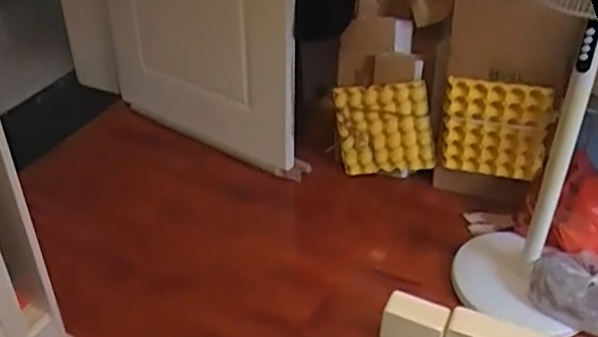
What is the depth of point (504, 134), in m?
1.799
